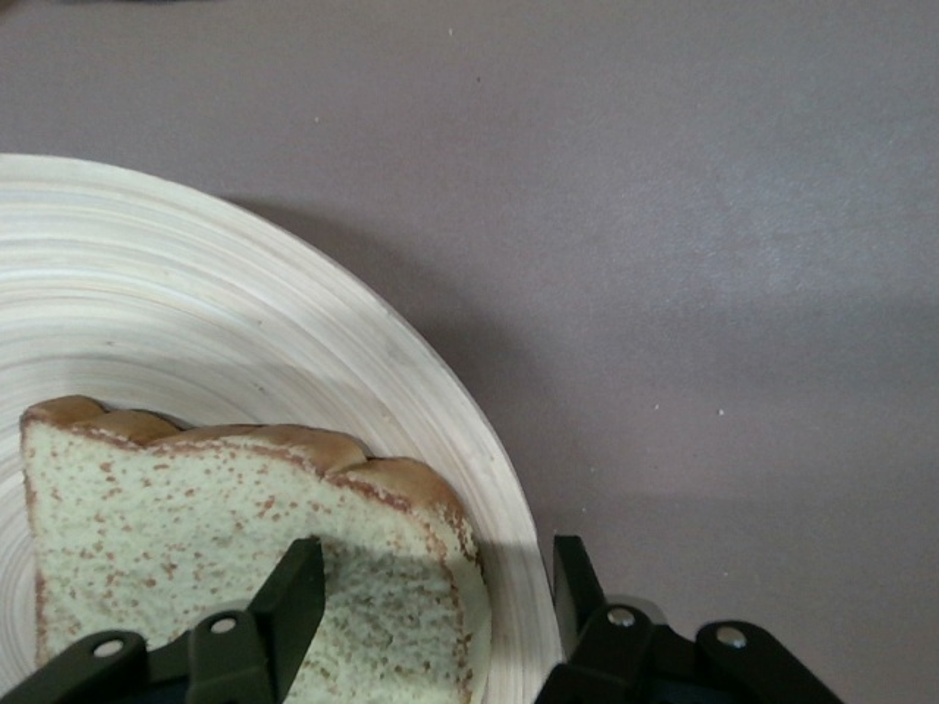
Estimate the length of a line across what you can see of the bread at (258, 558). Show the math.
Actual span ≈ 13.5 cm
Opposite edges: (30, 528), (484, 589)
Apparent span = √((484 − 30)² + (589 − 528)²) = 458 px
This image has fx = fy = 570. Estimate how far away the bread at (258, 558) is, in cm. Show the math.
Distance = focal length × actual span ÷ apparent span = 570 × 13.5 ÷ 458 = 16.8 cm
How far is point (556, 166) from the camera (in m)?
0.182
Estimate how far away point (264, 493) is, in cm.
15.2
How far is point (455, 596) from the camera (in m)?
0.146
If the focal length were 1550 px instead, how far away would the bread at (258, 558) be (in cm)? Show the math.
Distance = focal length × actual span ÷ apparent span = 1550 × 13.5 ÷ 458 = 45.7 cm
